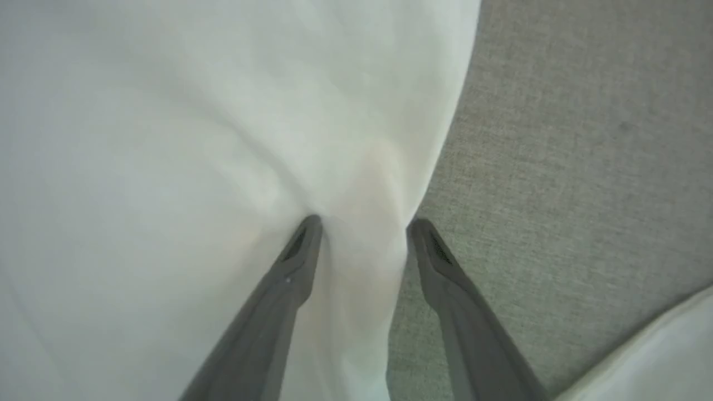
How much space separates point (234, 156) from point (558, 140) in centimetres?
11.9

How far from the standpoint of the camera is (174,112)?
94 millimetres

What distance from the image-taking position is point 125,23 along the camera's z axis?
0.303ft

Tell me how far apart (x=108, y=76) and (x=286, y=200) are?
0.250 feet

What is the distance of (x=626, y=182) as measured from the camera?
10.5 centimetres

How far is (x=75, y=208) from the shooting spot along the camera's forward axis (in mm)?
96

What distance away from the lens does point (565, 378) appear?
10.6cm

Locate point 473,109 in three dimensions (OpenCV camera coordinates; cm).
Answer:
(4.2, -3.3, 10.0)

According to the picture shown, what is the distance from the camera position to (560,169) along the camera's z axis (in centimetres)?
10.3

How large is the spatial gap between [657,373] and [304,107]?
7.15 inches

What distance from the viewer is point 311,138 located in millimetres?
95

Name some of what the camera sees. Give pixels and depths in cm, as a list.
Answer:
- garment (167, 138): 9.5 cm
- shirt (401, 97): 9.5 cm

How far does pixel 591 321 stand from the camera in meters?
0.106

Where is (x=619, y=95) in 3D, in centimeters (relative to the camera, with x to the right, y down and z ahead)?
(10.2, -4.0, 10.4)

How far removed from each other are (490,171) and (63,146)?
0.153 meters
